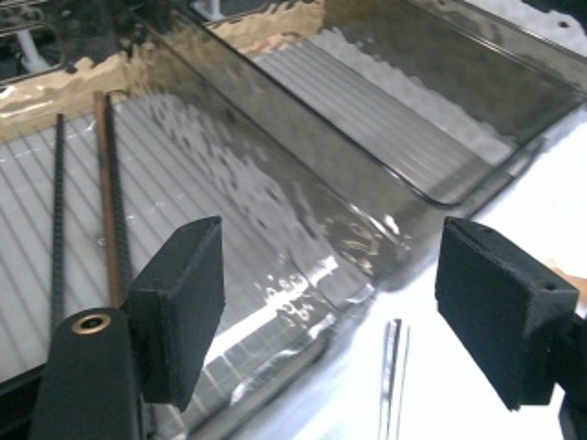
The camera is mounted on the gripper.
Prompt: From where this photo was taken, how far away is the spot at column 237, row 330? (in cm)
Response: About 19.9 cm

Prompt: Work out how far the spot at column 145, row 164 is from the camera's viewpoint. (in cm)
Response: About 26.1 cm

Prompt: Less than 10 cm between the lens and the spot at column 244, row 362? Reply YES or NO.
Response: NO

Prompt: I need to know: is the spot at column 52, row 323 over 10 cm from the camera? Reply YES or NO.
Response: YES

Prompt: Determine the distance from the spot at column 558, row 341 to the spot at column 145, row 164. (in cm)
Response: About 24.7 cm

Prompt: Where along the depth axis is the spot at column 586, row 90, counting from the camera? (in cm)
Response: About 26.7 cm

